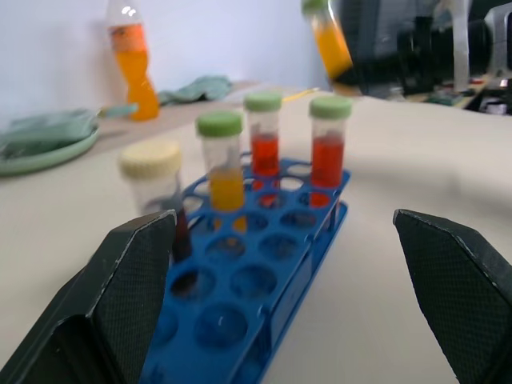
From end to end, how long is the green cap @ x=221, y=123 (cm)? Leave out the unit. 3.2
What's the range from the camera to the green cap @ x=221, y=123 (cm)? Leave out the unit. 22.0
